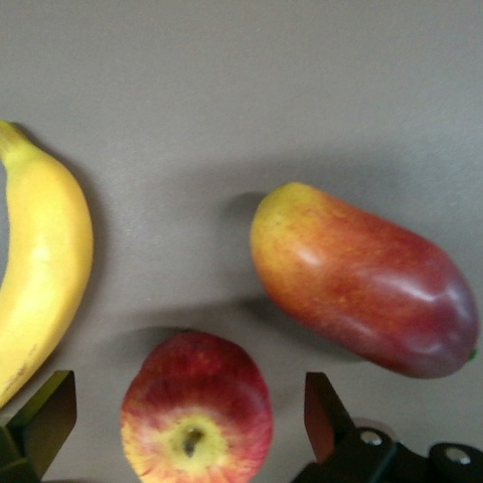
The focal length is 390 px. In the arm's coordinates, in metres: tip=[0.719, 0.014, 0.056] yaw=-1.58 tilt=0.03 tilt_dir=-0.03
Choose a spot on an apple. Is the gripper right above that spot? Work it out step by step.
Apple: pixel (196, 407)
Where the gripper would land: (190, 393)
Gap right in the picture ≈ 0.003 m
Gap up in the picture ≈ -0.005 m
Picture right, in the arm's axes = (cos(yaw), sin(yaw)) = (cos(-1.58), sin(-1.58)) = (-0.009, -1.000)
Picture up, in the arm's axes = (-sin(yaw), cos(yaw)) = (1.000, -0.009)
Move = gap right * picture right + gap up * picture up = 0.003 * (-0.009, -1.000) + (-0.005) * (1.000, -0.009) = (-0.005, -0.003) m
Target = tip + move = (0.719, 0.014) + (-0.005, -0.003) = (0.714, 0.011) m
Length of the move = sqrt((-0.005)^2 + (-0.003)^2) = 0.006 m
Lined up (within 0.02 m)? 0.006 < 0.02, so yes
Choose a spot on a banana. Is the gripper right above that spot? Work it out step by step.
Banana: pixel (31, 314)
Where the gripper would land: (190, 393)
Gap right in the picture ≈ -0.077 m
Gap up in the picture ≈ 0.029 m
Picture right, in the arm's axes = (cos(yaw), sin(yaw)) = (cos(-1.58), sin(-1.58)) = (-0.009, -1.000)
Picture up, in the arm's axes = (-sin(yaw), cos(yaw)) = (1.000, -0.009)
Move = gap right * picture right + gap up * picture up = -0.077 * (-0.009, -1.000) + 0.029 * (1.000, -0.009) = (0.030, 0.077) m
Target = tip + move = (0.719, 0.014) + (0.030, 0.077) = (0.749, 0.091) m
Length of the move = sqrt(0.030^2 + 0.077^2) = 0.083 m
Lined up (within 0.02 m)? 0.083 >= 0.02, so no
